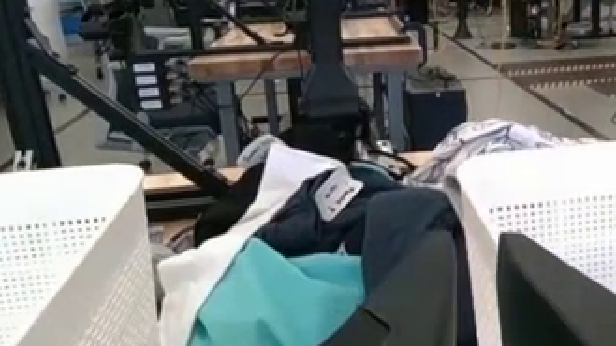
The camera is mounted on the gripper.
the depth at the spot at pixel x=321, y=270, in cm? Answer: 46.2 cm
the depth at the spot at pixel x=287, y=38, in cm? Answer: 235.8 cm
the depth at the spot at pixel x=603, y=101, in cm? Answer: 397.0 cm
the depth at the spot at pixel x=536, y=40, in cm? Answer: 552.5 cm
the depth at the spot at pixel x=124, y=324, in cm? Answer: 25.5 cm
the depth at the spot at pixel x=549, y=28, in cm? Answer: 539.1 cm
